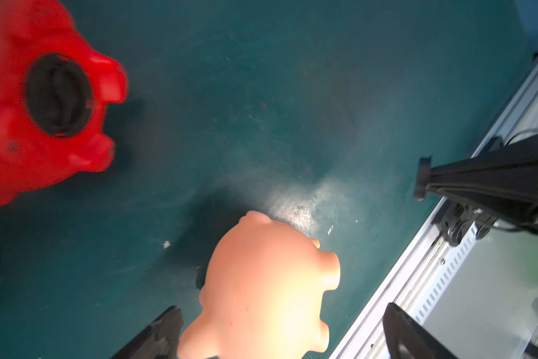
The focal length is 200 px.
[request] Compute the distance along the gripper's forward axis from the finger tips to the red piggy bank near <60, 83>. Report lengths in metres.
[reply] 0.061m
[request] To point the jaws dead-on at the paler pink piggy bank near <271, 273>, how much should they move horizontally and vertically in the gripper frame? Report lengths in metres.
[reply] left by 0.007m, down by 0.024m
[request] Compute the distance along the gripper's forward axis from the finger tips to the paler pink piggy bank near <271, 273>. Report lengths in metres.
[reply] 0.035m
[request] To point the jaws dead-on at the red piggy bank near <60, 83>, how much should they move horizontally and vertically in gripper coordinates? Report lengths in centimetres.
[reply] left by 12.3cm, up by 8.6cm
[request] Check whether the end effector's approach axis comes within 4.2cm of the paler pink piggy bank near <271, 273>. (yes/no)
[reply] yes
